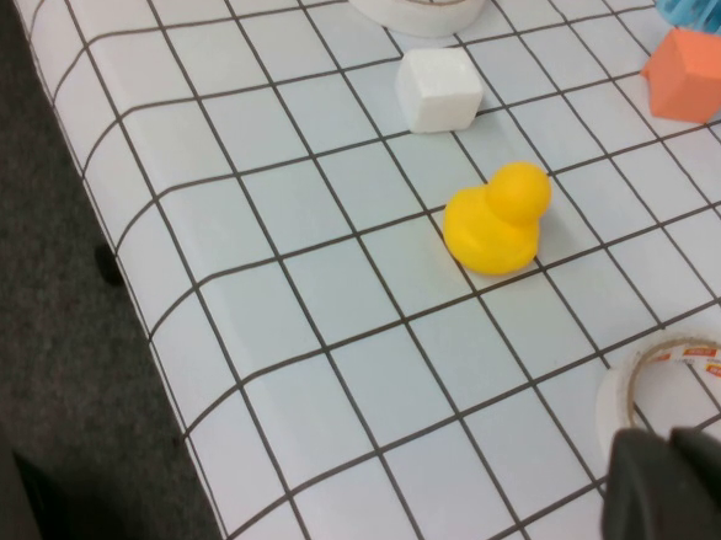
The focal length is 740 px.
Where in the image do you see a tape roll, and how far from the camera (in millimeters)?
(683,372), 354 millimeters

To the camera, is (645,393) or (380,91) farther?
(380,91)

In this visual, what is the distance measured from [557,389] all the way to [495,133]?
0.16 meters

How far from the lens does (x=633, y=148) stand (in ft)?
1.46

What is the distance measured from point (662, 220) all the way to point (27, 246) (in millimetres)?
872

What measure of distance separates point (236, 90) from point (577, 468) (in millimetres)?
254

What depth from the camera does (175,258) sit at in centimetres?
34.4

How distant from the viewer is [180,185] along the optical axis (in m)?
0.36

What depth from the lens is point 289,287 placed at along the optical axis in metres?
0.34

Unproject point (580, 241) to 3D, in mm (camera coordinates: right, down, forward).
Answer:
(117, -15, 398)

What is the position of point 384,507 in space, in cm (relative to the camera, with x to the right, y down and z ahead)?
(1.0, 9.6, 30.0)

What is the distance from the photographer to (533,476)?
1.055 feet

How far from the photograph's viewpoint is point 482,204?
0.36 metres

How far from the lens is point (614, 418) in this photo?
0.33m

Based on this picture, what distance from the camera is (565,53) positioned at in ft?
1.57

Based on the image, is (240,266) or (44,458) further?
(44,458)

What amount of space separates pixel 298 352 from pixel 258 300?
0.03 meters

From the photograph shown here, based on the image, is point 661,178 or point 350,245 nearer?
point 350,245

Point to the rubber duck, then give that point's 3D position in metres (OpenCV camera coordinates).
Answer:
(498, 224), at (0.066, -0.022, 0.354)
